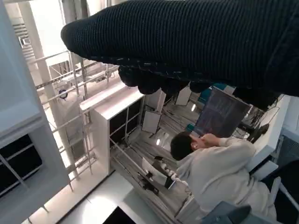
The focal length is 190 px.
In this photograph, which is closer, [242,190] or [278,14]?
[278,14]

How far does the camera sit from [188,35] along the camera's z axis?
2.43 inches

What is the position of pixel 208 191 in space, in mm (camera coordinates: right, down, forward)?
(315, 426, 987)

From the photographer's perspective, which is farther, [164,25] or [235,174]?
[235,174]

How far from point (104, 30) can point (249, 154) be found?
1.092 metres

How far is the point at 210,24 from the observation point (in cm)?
5.8

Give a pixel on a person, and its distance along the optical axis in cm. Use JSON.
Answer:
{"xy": [215, 168], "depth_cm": 99.8}

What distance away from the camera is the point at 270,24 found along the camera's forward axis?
50 millimetres

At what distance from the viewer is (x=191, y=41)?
0.204ft

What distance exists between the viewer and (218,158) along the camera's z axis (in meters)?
1.006

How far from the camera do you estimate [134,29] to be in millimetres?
69

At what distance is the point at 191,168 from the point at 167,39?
108.6cm

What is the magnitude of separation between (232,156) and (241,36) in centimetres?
105.3

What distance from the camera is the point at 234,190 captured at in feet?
3.051

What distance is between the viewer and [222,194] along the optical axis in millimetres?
946

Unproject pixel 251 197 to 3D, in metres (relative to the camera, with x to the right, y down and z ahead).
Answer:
(0.499, 0.418, 0.904)
